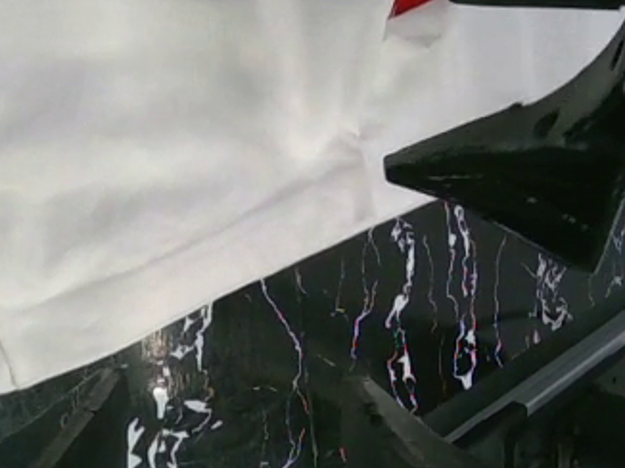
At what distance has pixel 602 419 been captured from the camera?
1.854 feet

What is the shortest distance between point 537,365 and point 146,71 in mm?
386

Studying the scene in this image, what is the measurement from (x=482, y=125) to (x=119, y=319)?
0.146 m

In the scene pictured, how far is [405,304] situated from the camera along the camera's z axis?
42.9 cm

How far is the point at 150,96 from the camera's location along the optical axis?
28.3cm

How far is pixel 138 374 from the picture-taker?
0.304 metres

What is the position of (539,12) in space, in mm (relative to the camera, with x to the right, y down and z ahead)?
(140, -137, 489)

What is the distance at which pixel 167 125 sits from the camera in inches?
11.38

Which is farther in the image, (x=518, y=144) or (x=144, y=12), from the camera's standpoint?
(x=144, y=12)

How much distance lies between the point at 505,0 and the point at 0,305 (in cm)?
22.8

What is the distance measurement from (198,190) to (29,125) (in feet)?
0.241

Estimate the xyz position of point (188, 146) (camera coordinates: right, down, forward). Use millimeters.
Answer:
(-49, -34, 296)

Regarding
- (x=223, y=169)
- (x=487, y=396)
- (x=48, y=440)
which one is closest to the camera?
(x=48, y=440)

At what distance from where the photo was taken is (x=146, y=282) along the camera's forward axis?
0.287 m

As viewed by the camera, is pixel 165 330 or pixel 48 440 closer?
pixel 48 440

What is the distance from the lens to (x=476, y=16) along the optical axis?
43.7 cm

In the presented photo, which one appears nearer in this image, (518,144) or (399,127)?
(518,144)

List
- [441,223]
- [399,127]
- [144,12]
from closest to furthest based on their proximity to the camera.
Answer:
[144,12] → [399,127] → [441,223]

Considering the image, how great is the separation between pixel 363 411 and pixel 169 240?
0.174m

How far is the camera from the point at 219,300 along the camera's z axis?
0.332 metres

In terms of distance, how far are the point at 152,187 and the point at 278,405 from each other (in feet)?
0.454

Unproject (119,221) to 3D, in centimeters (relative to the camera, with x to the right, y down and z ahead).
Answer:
(-7.2, -0.5, 27.4)

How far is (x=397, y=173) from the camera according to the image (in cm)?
27.1
